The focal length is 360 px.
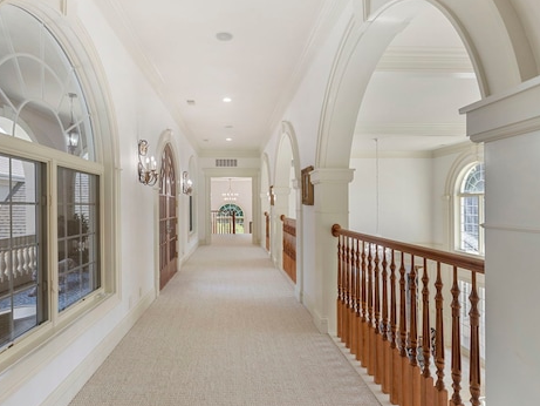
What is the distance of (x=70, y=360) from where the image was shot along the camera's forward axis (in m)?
2.26

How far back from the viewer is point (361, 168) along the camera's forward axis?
10.7 meters

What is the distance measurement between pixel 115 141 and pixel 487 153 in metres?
2.73

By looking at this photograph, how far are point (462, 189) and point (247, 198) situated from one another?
42.7 feet

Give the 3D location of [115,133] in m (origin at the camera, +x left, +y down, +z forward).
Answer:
(1.35, -0.61, 3.04)

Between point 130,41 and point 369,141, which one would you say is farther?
point 369,141

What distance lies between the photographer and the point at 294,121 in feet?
16.7

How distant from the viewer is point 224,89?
516cm

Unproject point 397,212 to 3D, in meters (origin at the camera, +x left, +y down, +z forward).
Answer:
(-3.78, 0.29, 11.05)

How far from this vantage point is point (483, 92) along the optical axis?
134cm

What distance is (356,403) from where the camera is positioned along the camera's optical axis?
7.57 ft

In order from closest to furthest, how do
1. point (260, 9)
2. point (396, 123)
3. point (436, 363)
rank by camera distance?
1. point (436, 363)
2. point (260, 9)
3. point (396, 123)

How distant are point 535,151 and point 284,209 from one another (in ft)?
21.0

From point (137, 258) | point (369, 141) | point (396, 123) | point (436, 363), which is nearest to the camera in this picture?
point (436, 363)

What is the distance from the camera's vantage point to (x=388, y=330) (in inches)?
95.5

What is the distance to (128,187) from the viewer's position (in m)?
3.48

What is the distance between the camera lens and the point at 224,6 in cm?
300

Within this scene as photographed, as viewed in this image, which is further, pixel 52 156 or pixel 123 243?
pixel 123 243

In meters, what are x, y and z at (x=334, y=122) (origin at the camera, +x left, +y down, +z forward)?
(-0.58, -0.73, 3.32)

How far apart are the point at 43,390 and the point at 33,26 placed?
216 centimetres

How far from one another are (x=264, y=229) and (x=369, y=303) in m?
7.56

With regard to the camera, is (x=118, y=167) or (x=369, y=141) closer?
(x=118, y=167)

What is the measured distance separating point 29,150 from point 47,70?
0.69m
